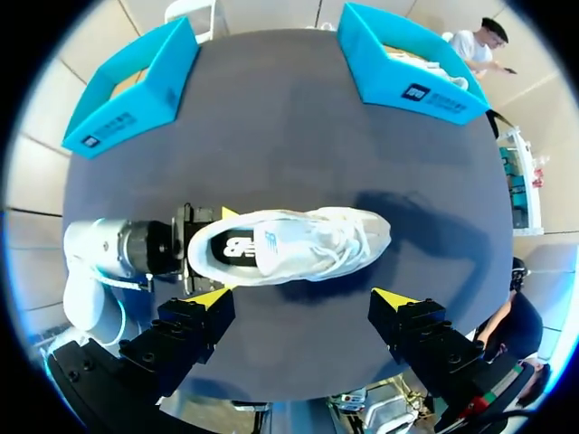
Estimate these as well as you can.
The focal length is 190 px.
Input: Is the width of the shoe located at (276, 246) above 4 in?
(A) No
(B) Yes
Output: A
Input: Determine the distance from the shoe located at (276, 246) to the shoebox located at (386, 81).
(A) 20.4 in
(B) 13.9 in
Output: B
